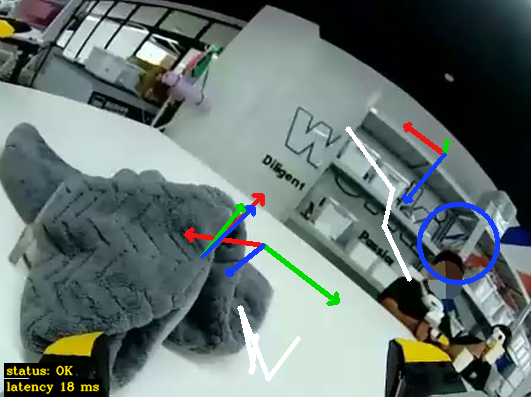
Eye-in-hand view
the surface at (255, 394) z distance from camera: 6.3 in
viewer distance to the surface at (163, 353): 5.7 in
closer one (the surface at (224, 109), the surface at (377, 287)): the surface at (377, 287)
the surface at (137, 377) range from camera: 4.4 in
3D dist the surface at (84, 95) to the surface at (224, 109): 59.1 in
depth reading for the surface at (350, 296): 26.3 in
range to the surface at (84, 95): 64.5 in
